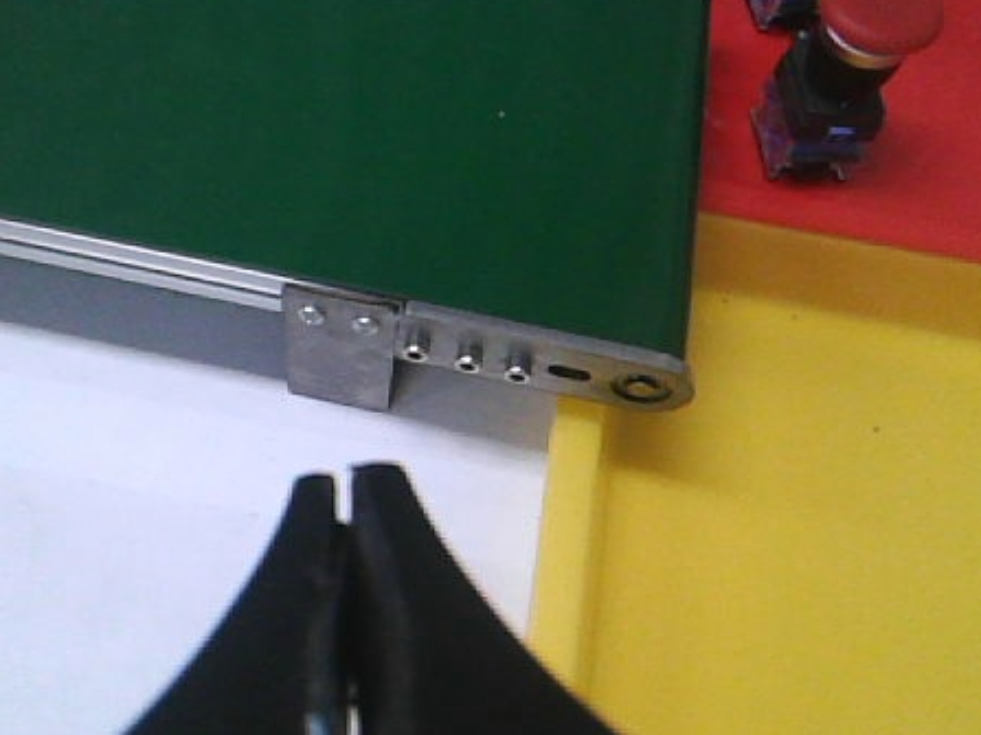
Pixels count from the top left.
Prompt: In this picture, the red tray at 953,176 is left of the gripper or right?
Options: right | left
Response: right

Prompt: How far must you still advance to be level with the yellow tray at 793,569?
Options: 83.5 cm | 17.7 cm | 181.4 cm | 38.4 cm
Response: 17.7 cm

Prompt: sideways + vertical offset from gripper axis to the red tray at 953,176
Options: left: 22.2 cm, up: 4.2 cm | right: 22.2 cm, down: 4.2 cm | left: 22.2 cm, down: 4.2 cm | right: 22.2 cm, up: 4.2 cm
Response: right: 22.2 cm, down: 4.2 cm

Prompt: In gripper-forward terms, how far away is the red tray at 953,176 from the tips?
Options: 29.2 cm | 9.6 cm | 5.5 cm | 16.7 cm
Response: 29.2 cm

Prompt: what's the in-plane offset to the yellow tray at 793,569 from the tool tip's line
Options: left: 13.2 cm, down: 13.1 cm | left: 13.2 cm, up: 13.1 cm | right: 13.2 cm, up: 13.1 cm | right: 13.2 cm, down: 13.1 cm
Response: right: 13.2 cm, down: 13.1 cm

